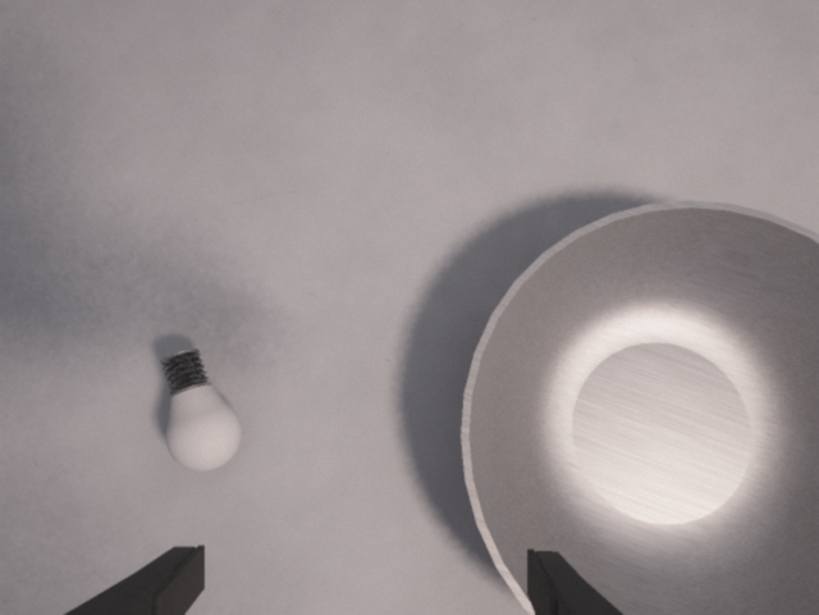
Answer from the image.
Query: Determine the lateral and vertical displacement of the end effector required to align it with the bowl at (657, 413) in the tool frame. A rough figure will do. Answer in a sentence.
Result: The move is 116 mm to the right and 3 mm up.
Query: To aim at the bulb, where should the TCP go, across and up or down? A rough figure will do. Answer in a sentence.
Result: Move 79 mm to the left and 6 mm up to align with the bulb.
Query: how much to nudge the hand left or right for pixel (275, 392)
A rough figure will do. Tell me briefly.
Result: Should be 55 mm to the left.
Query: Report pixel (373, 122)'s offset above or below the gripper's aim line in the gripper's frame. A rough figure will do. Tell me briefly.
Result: 142 mm up relative to the gripper axis.
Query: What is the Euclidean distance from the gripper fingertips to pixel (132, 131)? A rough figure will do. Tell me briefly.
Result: I'd put it at 254 mm.
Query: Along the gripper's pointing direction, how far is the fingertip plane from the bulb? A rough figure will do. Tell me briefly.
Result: Approximately 117 mm.
